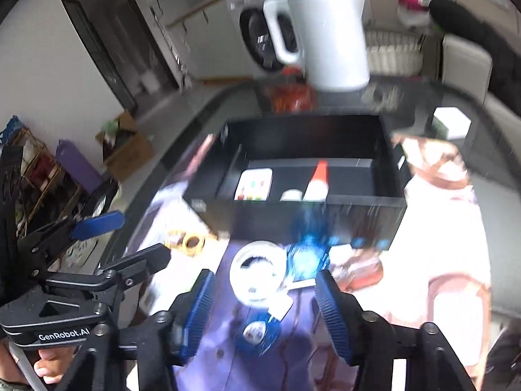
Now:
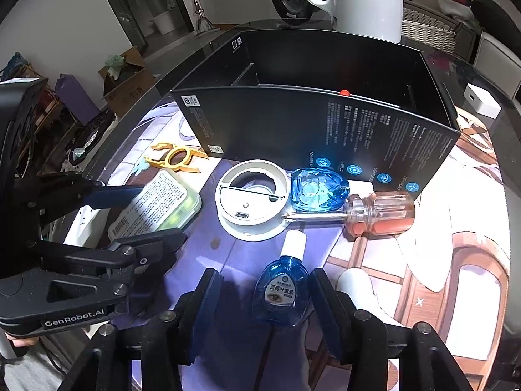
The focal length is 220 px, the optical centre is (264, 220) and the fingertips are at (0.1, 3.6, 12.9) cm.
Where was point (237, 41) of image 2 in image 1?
[224, 133]
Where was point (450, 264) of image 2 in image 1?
[426, 296]
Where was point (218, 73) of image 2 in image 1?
[214, 163]
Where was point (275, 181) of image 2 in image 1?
[273, 262]
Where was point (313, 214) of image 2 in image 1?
[305, 282]
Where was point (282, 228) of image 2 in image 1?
[284, 295]
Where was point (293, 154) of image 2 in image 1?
[285, 232]
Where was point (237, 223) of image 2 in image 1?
[250, 298]
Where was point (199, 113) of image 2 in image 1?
[205, 214]
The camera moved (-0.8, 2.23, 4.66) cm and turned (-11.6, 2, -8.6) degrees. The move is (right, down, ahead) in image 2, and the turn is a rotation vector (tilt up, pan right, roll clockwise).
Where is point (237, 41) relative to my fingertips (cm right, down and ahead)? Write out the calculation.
In image 1: (224, 133)
Lens distortion: too large to triangulate
Depth ~ 15.5 cm
Right of the camera ~ -2.6 cm
Down from the camera ~ -16.9 cm
From the fingertips = (right, down, depth) - fingertips = (-2.6, -16.9, 15.5) - (0.1, 3.6, 12.9) = (-2.7, -20.5, 2.6) cm
Is that point where the fingertips would close? no
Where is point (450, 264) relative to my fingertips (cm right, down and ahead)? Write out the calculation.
In image 1: (426, 296)
Lens distortion: too large to triangulate
Depth ~ 11.0 cm
Right of the camera ~ 13.1 cm
Down from the camera ~ 3.1 cm
From the fingertips = (right, down, depth) - fingertips = (13.1, 3.1, 11.0) - (0.1, 3.6, 12.9) = (13.0, -0.5, -1.9) cm
Is that point where the fingertips would close? no
